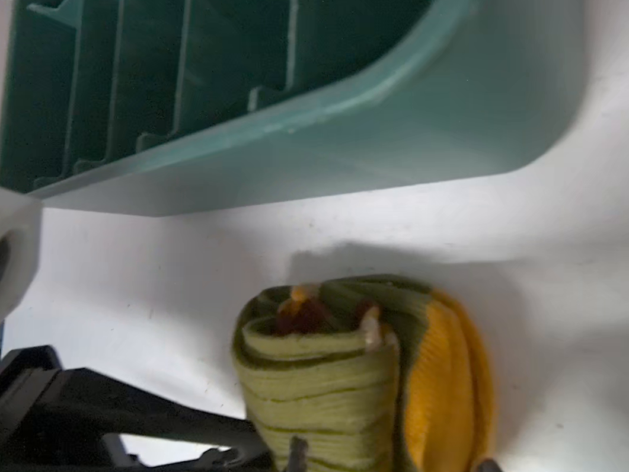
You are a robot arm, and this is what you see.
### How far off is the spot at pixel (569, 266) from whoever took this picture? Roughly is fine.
I'd say 11 centimeters.

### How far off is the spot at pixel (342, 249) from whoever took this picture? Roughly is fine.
I'd say 17 centimeters.

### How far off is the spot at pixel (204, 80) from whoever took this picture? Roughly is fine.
I'd say 15 centimeters.

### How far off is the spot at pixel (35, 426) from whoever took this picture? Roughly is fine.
I'd say 15 centimeters.

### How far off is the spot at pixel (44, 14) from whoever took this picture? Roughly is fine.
I'd say 28 centimeters.

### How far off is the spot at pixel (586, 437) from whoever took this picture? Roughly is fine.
I'd say 10 centimeters.

